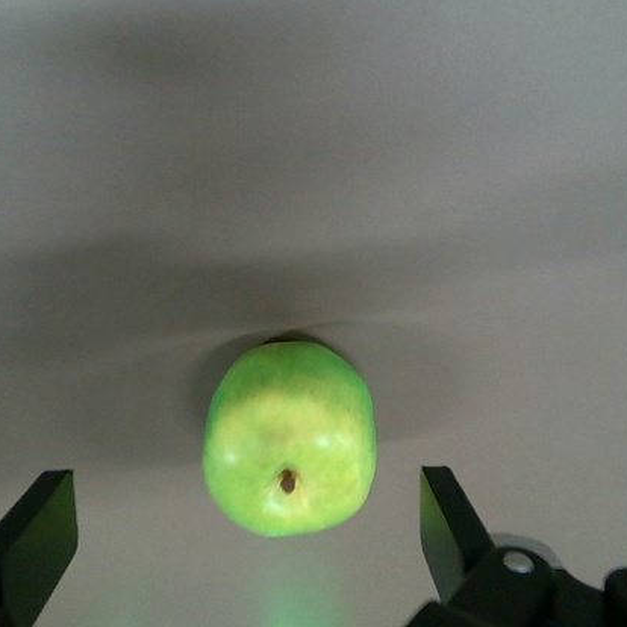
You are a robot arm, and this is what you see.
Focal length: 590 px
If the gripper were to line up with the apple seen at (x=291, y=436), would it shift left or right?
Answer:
right
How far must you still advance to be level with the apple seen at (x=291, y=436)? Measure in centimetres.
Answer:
6.9
